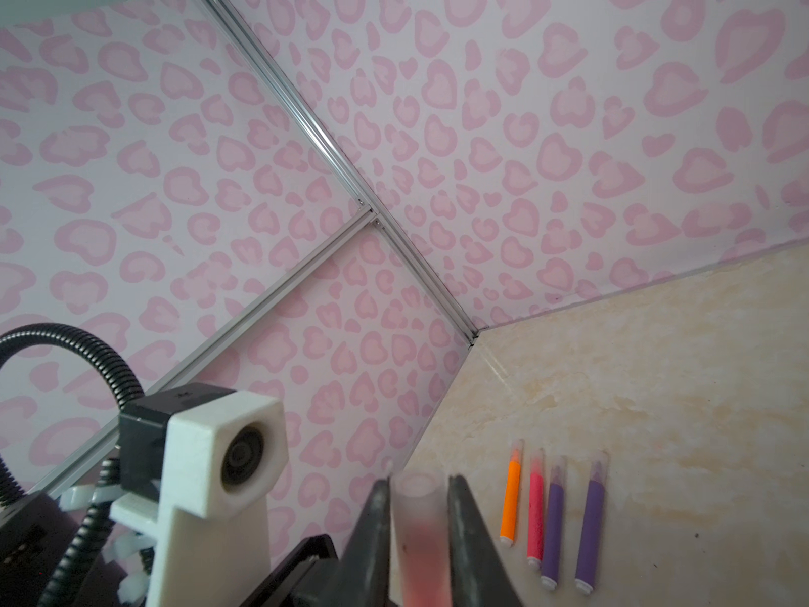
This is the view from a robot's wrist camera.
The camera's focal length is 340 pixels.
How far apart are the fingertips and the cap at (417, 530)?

0.8 cm.

